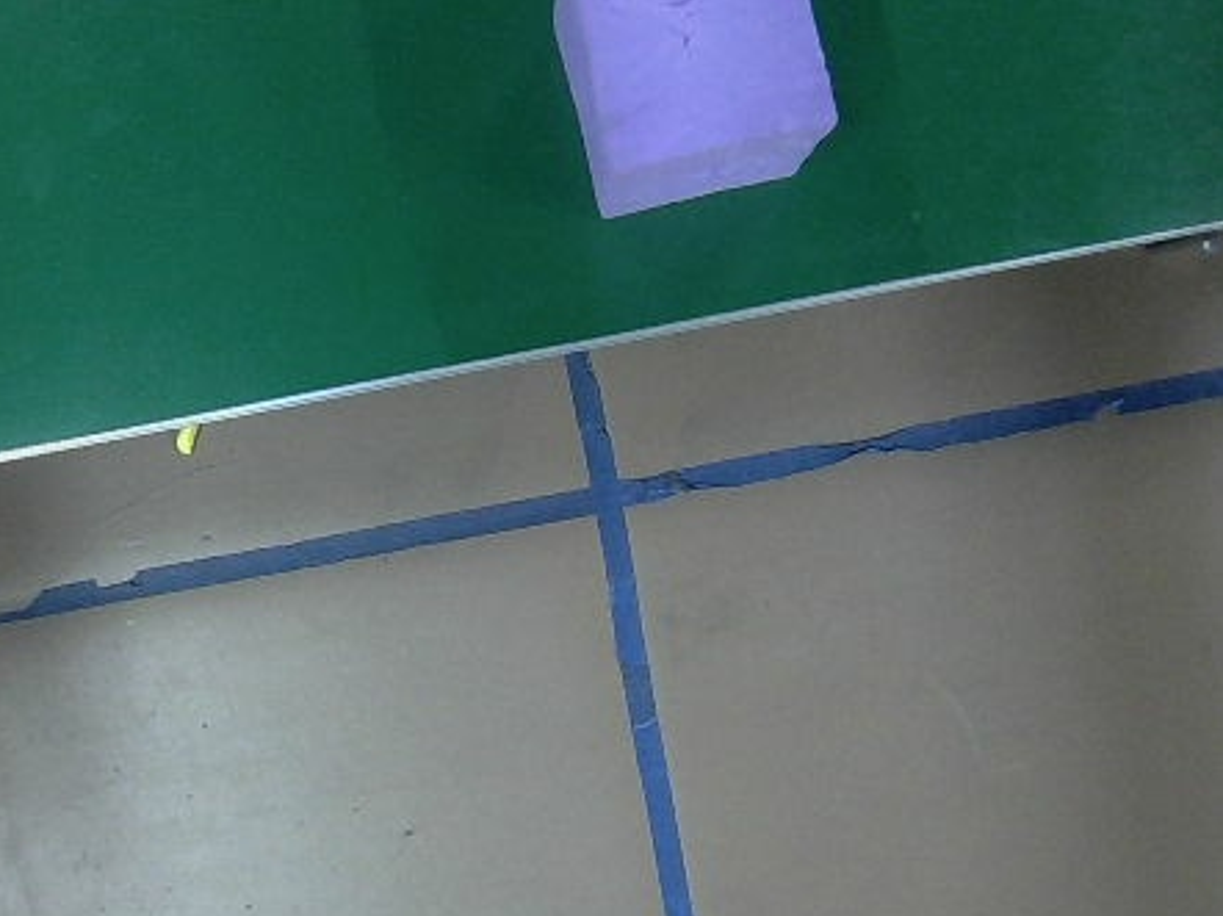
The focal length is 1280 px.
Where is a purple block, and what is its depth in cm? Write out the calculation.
Pixel: (695, 62)
Edge pixels: (569, 82), (814, 25)
Size in the image = sqrt((814 - 569)^2 + (82 - 25)^2) = 252 px
Actual size ≈ 6.6 cm
Depth = focal length * actual size / size in the image = 1280 * 6.6 / 252 = 33.5 cm
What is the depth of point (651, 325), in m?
0.390
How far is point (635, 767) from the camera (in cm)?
47.9
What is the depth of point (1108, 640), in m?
0.467
